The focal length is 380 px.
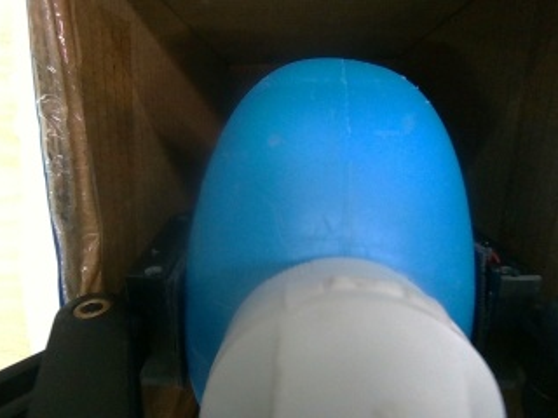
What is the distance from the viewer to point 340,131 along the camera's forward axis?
0.224 ft

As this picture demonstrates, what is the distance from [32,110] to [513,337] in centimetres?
28.0

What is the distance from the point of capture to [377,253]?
0.218 ft

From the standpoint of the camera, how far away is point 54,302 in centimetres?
25.9

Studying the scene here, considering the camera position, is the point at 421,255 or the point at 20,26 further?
the point at 20,26

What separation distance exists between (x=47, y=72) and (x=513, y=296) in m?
0.088

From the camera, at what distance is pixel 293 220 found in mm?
66

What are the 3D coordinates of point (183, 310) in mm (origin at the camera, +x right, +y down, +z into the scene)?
(-20, 21, 78)

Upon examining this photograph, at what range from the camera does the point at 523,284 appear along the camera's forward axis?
7.0 cm

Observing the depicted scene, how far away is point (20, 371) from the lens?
0.211 feet

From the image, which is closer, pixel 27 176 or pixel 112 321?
pixel 112 321

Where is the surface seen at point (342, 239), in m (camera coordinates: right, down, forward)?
(0.011, 0.005, 0.066)

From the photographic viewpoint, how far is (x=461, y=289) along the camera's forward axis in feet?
0.239

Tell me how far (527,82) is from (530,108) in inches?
0.77

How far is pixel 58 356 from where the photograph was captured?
0.188 ft

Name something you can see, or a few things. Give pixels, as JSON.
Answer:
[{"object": "box", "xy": [124, 138]}]

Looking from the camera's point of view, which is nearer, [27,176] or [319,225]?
[319,225]
